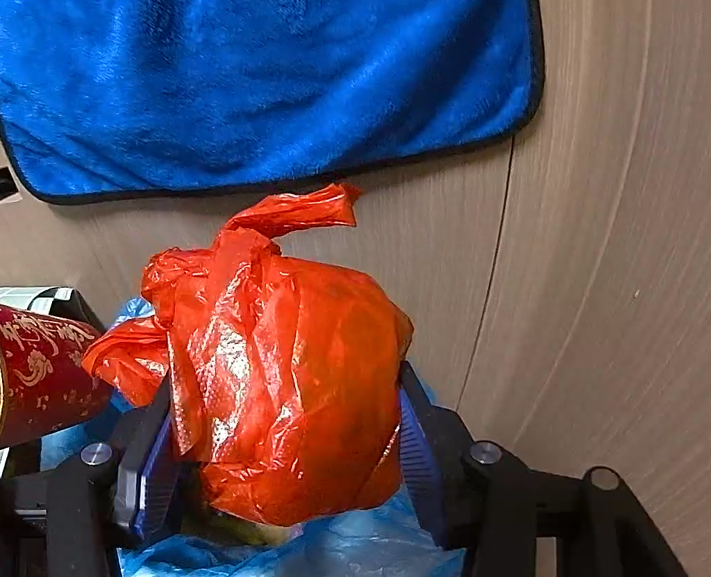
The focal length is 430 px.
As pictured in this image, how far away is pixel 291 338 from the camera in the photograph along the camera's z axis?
3.79 inches

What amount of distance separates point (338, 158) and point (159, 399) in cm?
18.1

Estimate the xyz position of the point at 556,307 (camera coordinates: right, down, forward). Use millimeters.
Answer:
(156, 16, 305)

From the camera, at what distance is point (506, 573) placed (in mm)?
51

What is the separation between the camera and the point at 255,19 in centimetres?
18.3

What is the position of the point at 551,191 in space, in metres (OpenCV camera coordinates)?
(0.138, -0.064, 0.270)

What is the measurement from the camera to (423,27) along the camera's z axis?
18.9cm

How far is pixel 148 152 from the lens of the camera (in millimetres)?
224

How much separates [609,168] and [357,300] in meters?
0.197

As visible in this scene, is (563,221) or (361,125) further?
(563,221)

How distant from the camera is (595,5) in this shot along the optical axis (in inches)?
7.00

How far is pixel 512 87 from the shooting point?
0.707 feet

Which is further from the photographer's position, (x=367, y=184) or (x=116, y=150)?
(x=367, y=184)

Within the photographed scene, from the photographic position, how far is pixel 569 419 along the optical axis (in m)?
0.284

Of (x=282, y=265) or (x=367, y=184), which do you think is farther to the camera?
(x=367, y=184)

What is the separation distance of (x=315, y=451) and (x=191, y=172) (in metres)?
0.206

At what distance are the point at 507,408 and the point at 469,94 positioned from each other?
31.8cm

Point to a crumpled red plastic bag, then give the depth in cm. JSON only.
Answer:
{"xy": [293, 381], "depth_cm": 9.1}
